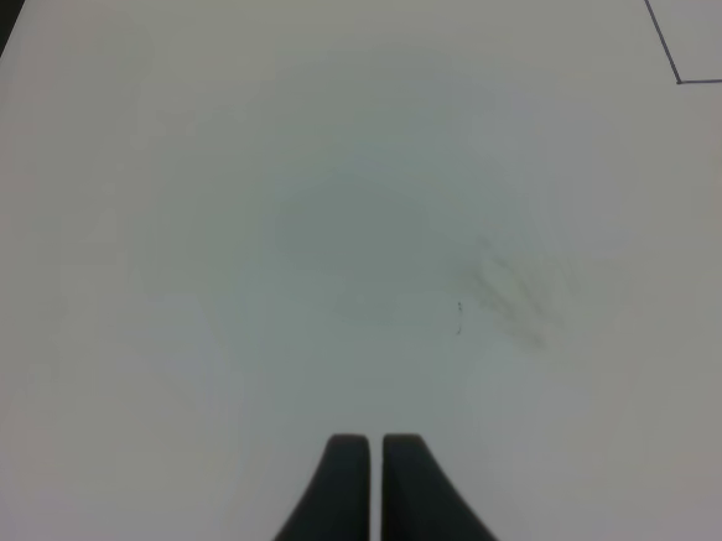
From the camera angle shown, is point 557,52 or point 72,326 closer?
point 72,326

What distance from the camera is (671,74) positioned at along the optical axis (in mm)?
513

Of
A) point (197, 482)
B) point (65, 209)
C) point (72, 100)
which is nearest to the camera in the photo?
point (197, 482)

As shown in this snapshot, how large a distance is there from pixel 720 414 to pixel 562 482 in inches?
3.54

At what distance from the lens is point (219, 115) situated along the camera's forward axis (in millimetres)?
496

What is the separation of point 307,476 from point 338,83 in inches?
10.76

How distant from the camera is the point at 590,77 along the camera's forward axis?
0.514 metres

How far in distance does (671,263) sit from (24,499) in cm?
35.8

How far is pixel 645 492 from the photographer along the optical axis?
0.355 metres

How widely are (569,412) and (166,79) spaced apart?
34.0 cm

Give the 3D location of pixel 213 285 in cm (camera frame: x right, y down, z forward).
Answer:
(-8.2, 0.8, 42.0)

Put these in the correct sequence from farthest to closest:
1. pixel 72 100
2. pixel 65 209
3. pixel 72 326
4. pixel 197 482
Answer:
pixel 72 100
pixel 65 209
pixel 72 326
pixel 197 482

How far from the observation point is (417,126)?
0.490 m

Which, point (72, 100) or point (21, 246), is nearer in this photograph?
point (21, 246)

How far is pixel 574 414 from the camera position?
1.237ft

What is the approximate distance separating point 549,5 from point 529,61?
6.4 cm

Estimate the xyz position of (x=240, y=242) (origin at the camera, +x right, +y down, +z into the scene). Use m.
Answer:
(-0.070, -0.017, 0.437)

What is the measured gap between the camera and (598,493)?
0.354 metres

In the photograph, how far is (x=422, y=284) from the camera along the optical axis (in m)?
0.421

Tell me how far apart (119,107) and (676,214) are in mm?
358

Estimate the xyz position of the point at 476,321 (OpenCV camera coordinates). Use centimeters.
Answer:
(6.3, 2.8, 40.7)

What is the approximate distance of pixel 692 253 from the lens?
43.2 centimetres

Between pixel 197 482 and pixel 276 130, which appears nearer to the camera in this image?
pixel 197 482
